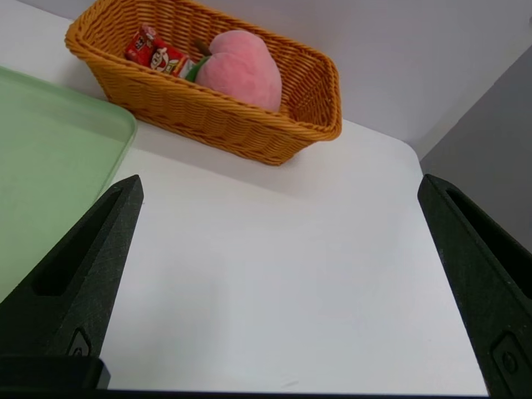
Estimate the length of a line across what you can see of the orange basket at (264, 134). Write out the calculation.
Actual size ≈ 29.0 cm
Edge pixels: (72, 23), (341, 128)
Size in pixels = √((341 - 72)² + (128 - 23)²) = 289 px
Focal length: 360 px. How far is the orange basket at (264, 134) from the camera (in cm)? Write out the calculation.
Distance = focal length × actual size / size in pixels = 360 × 29.0 / 289 = 36.1 cm
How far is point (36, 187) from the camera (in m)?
0.322
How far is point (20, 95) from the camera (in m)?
0.383
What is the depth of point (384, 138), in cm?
57.4
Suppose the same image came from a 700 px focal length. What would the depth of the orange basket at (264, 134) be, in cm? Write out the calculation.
Distance = focal length × actual size / size in pixels = 700 × 29.0 / 289 = 70.2 cm
